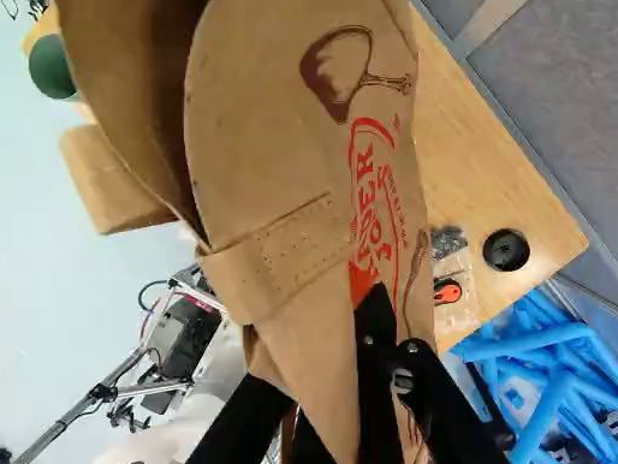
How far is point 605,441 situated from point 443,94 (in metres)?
1.780

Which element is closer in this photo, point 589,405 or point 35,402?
point 589,405

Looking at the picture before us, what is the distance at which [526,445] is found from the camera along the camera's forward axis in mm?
924

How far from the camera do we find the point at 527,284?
1.803 feet

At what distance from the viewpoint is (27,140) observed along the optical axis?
4.719ft

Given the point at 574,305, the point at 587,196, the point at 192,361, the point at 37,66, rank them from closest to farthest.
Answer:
the point at 37,66, the point at 587,196, the point at 192,361, the point at 574,305

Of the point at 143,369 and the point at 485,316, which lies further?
the point at 143,369

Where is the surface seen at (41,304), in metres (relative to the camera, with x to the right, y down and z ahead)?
(-1.351, 0.369, 1.646)

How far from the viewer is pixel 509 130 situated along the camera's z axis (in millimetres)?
537

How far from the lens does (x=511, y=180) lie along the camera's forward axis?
510 mm

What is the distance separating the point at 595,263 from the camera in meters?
0.647

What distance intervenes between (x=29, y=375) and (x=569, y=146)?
256.4 cm

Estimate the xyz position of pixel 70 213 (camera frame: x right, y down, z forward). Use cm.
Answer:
(-110.9, -8.9, 150.0)

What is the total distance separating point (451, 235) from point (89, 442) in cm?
236.3

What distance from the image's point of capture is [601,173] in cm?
40.4

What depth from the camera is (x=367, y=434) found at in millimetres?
91

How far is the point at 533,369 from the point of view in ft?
3.865

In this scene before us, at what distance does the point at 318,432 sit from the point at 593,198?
0.669 meters

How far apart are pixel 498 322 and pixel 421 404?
4.531 ft

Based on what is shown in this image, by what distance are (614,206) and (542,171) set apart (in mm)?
149

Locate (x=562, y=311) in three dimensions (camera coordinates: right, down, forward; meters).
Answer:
(1.138, 0.365, 1.152)

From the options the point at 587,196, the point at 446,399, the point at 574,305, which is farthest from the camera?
the point at 574,305

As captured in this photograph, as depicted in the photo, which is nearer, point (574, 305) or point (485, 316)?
point (485, 316)
